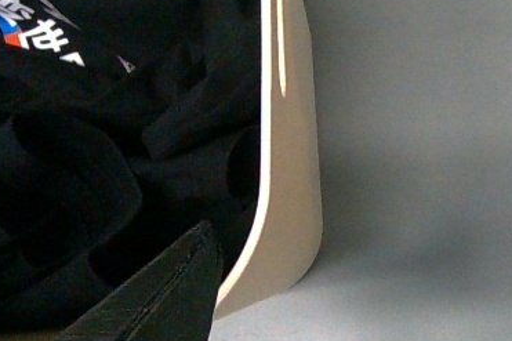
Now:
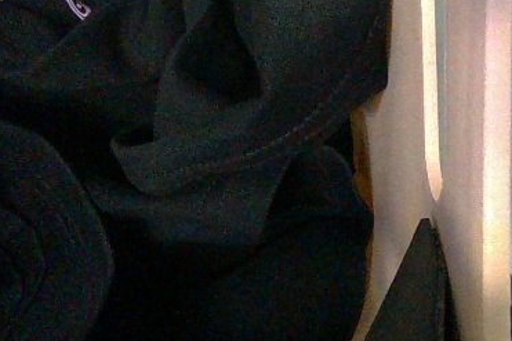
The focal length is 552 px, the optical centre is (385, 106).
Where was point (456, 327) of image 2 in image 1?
on the gripper
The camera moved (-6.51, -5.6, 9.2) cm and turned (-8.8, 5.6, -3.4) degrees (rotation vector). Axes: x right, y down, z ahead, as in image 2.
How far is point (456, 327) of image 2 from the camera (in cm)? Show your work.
In image 1: it moves with the camera, so can't triangulate
Depth by eye ≈ 8.4 cm
